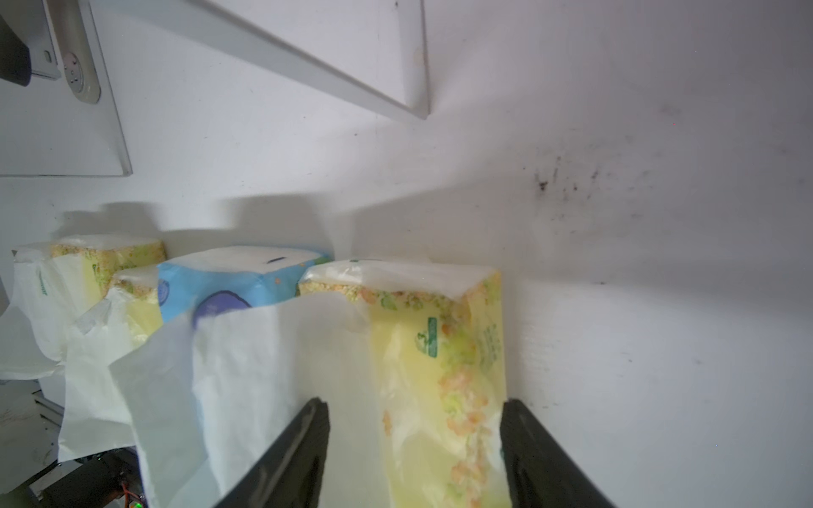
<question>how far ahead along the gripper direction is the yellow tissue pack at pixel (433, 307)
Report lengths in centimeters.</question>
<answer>3 centimeters</answer>
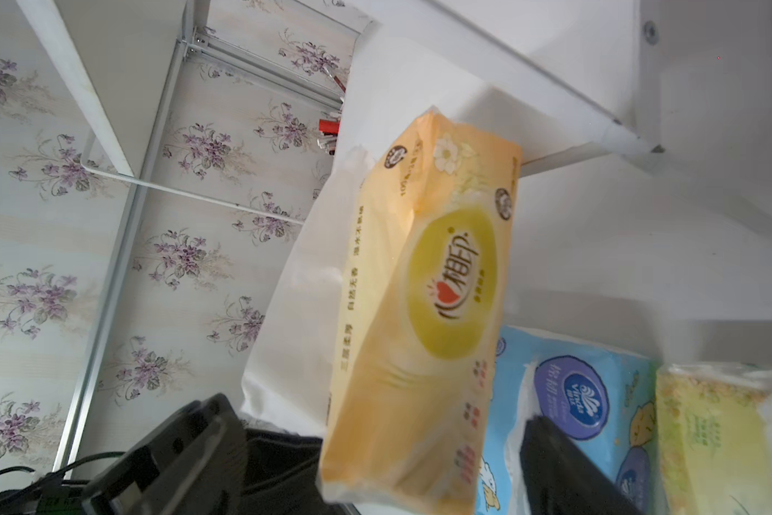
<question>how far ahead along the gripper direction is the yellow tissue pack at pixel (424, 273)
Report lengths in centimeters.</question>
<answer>3 centimeters</answer>
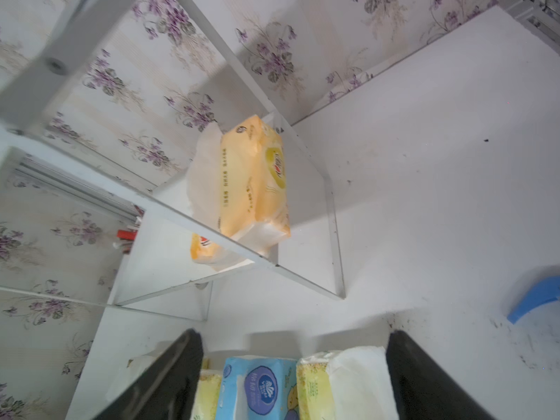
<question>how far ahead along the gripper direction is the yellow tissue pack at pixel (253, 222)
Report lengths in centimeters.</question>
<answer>10 centimeters</answer>
